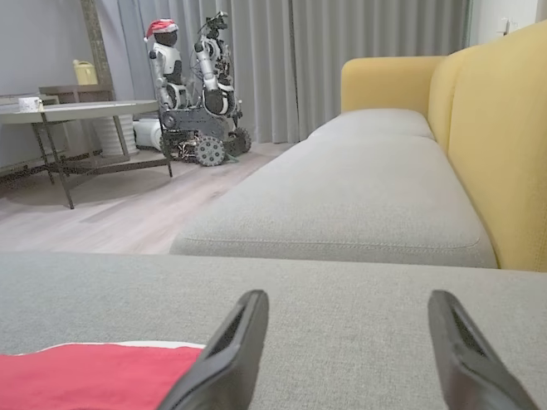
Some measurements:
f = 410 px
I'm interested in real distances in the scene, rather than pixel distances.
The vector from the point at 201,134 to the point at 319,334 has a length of 293 cm.
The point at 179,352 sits 26 cm from the camera.
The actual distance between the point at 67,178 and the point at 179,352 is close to 290 cm.
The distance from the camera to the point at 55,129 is 285 cm.
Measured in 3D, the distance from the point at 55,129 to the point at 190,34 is 155 cm.
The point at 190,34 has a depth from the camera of 386 cm.
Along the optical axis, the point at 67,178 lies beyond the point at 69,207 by 68 cm.
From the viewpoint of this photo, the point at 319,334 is 32 cm away.
